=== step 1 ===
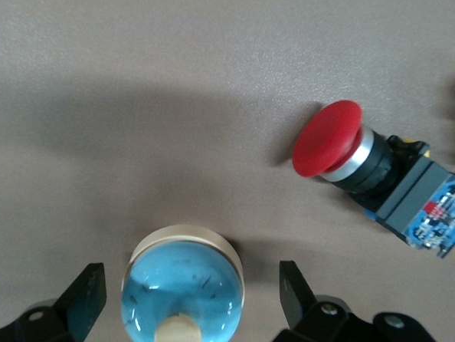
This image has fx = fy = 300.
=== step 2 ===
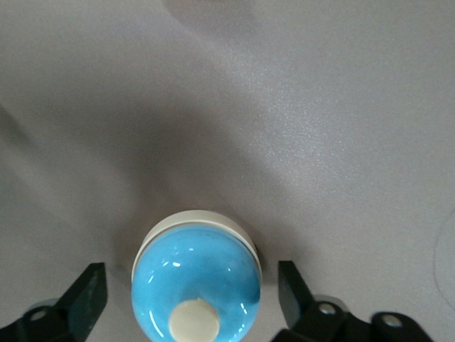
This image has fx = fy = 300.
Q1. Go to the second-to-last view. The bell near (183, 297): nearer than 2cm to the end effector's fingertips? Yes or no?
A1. no

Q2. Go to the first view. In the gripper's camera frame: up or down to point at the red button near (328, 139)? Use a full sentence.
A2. As shown by the wrist cam, the gripper reaches the red button near (328, 139) in aim by moving up.

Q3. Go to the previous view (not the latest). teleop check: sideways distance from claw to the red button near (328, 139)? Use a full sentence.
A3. The lateral shift required before the jaws line up with the red button near (328, 139) is 5.8cm right.

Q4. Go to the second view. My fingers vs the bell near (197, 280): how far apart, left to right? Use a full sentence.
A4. Compared with the fingertips, the bell near (197, 280) sits off to the side by 0.5cm right.

